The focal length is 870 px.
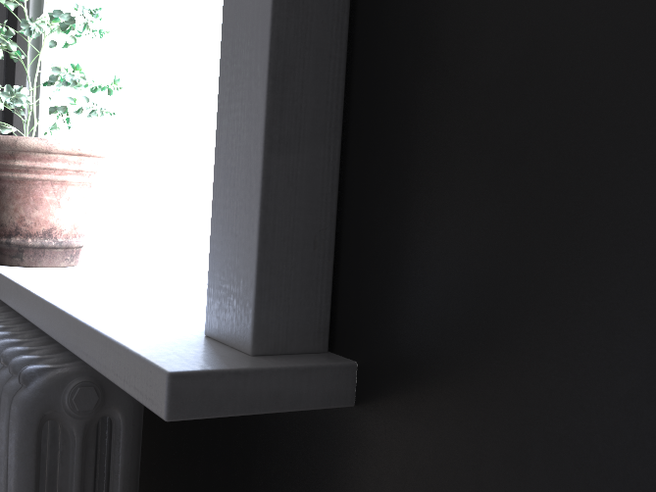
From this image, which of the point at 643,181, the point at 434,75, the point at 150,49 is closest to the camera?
the point at 643,181

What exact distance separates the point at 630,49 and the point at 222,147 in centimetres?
70

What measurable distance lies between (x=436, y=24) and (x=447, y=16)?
0.02 meters

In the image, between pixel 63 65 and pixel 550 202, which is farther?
pixel 63 65

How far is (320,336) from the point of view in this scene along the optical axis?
134 centimetres

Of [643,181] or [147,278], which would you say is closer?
[643,181]

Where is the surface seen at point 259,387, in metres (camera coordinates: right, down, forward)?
(-0.10, 0.20, 1.21)

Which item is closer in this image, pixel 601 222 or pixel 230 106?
pixel 601 222

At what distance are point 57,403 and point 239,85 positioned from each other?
67cm

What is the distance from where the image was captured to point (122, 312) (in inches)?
64.1

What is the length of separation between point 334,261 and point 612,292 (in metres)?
0.54

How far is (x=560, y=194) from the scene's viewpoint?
95 cm

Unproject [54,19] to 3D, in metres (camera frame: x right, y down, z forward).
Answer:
(-0.75, -0.62, 2.36)

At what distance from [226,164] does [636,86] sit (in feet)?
2.26

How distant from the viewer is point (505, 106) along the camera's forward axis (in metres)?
1.03

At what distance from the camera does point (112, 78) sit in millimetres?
2833

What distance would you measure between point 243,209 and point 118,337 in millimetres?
289

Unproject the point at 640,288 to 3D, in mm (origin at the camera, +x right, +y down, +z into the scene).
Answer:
(307, 42, 861)

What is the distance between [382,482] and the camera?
123 centimetres

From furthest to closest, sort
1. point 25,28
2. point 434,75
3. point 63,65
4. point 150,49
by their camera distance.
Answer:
point 150,49 → point 63,65 → point 25,28 → point 434,75

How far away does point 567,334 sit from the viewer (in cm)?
94

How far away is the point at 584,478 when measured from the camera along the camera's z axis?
3.01 feet

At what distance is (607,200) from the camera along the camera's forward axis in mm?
898
